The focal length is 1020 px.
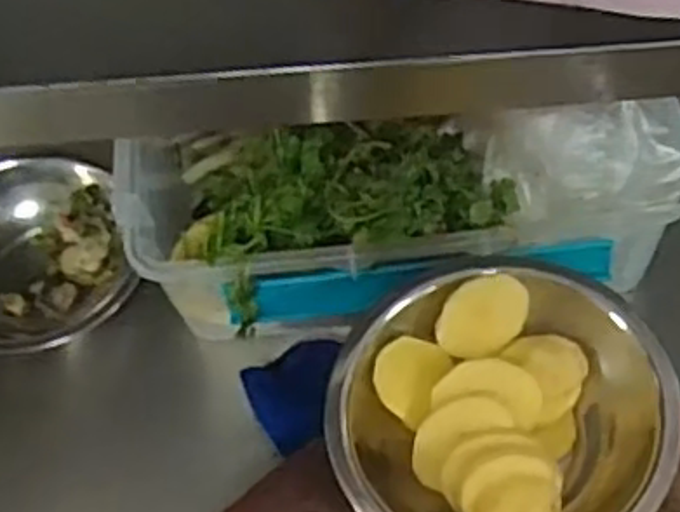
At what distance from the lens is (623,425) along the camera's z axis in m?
0.565

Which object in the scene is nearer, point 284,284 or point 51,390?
point 284,284

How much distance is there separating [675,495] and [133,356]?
0.424m

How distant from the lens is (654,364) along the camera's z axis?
560 mm

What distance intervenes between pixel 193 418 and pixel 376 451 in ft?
0.800

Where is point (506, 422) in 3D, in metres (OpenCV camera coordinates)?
(0.094, 0.094, 0.568)

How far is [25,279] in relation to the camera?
0.790m

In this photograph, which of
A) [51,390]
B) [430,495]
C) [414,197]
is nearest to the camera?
[430,495]

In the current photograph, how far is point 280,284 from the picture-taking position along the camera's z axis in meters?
0.649

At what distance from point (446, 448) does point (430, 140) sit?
0.202 meters

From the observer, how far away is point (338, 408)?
57.0 centimetres

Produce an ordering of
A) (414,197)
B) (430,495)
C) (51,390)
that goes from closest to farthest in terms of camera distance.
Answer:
(430,495), (414,197), (51,390)

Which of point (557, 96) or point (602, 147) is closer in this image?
point (602, 147)

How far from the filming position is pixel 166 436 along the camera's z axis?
779mm

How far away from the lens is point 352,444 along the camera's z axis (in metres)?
0.569

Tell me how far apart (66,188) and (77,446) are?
19.2 centimetres

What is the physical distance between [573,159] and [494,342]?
121 mm

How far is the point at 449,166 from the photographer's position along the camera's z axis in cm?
65.5

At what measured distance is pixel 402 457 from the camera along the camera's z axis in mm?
577

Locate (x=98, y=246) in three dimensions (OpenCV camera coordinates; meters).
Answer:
(-0.179, -0.006, 0.797)

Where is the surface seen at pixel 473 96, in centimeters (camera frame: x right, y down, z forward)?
(9.1, -10.7, 69.4)

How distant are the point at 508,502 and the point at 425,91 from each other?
29.9 cm
